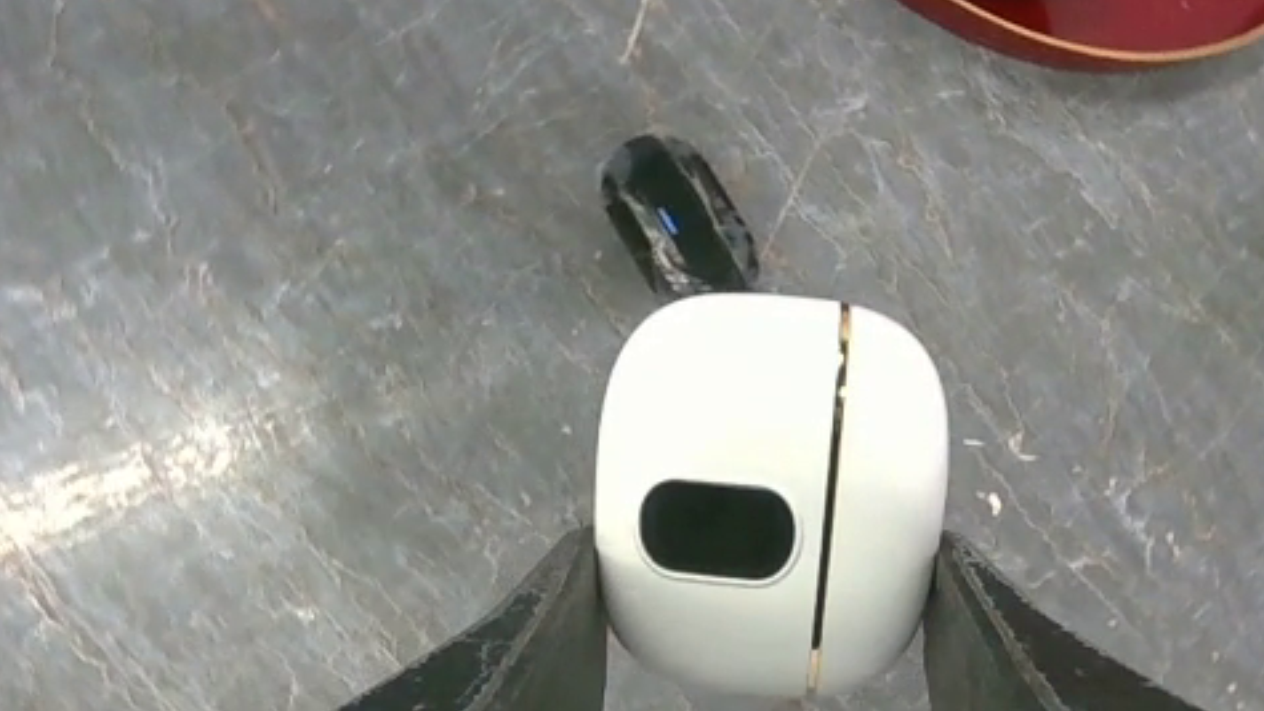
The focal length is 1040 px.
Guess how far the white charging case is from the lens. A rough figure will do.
12 cm
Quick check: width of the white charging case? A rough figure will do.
4 cm
